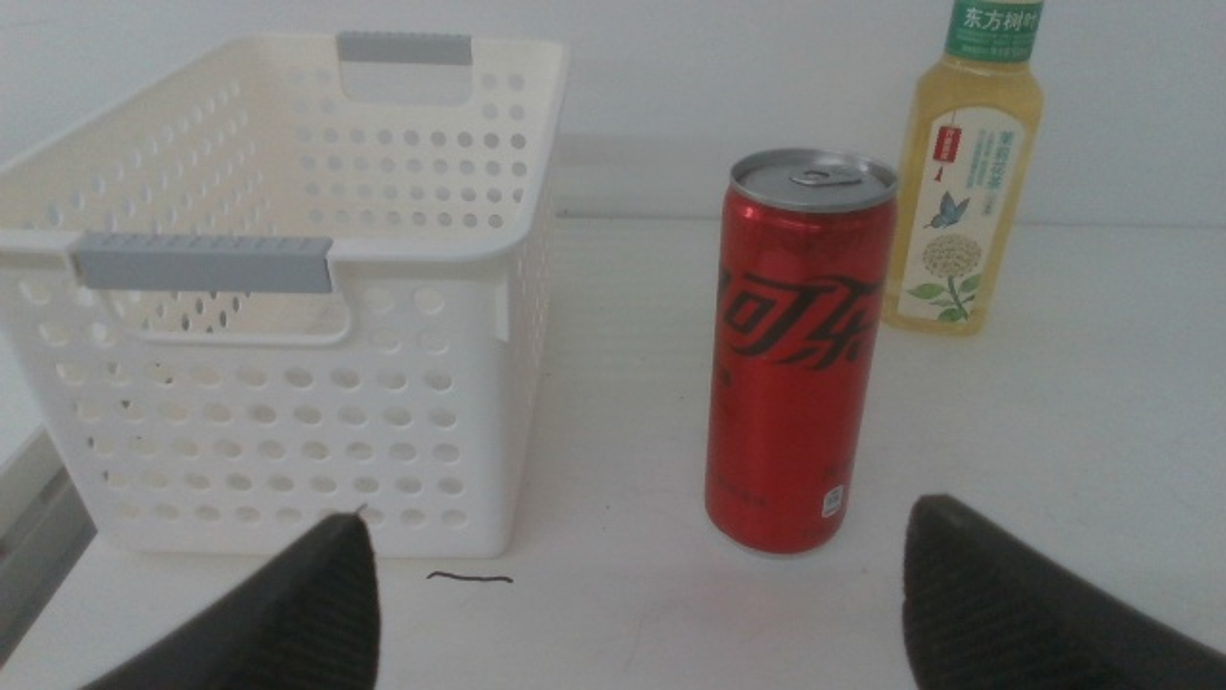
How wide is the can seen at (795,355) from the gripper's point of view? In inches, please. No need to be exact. approx. 2 in
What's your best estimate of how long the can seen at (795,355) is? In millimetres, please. approx. 151 mm
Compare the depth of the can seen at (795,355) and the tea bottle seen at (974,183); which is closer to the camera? the can
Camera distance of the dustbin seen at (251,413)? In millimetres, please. approx. 284 mm
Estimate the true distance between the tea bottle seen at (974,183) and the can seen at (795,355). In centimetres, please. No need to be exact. approx. 20 cm
